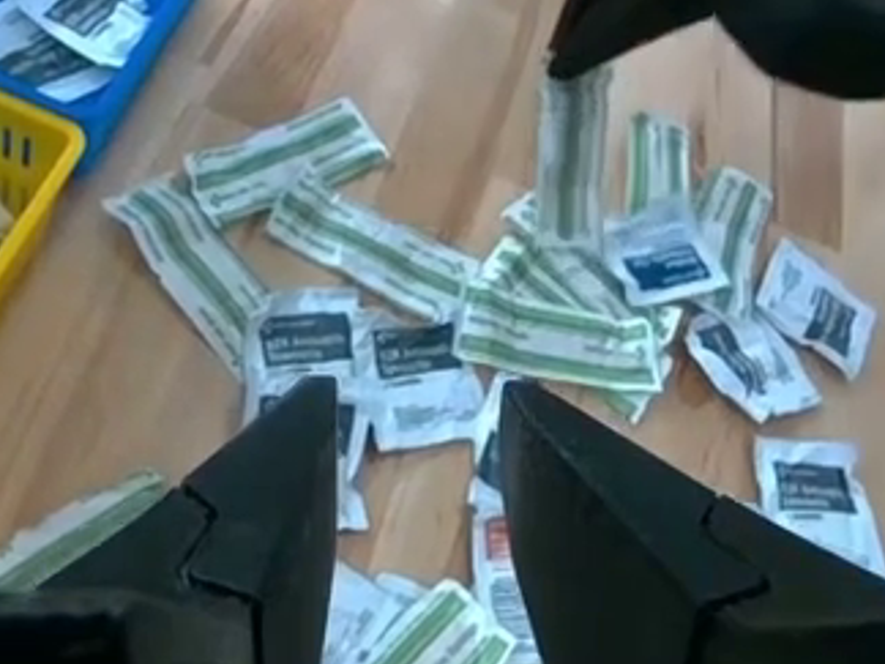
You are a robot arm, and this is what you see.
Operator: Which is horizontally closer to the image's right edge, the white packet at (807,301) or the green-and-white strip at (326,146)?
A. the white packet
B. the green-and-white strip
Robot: A. the white packet
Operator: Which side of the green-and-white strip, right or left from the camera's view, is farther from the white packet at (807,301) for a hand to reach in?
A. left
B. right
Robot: A. left
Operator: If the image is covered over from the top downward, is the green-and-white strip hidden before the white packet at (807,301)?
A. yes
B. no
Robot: A. yes
